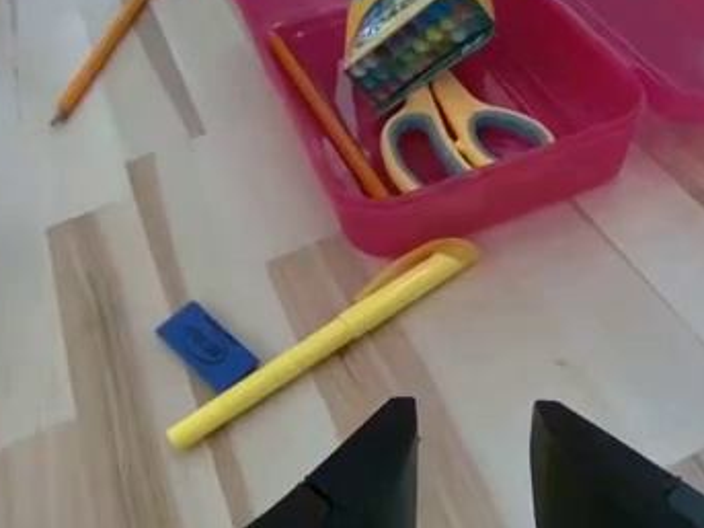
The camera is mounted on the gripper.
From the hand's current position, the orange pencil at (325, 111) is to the left.
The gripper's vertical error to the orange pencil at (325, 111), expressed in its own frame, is 3.2 cm up.
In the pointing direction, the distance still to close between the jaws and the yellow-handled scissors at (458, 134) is 22.0 cm.
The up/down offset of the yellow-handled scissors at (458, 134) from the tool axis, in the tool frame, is 2.4 cm up.
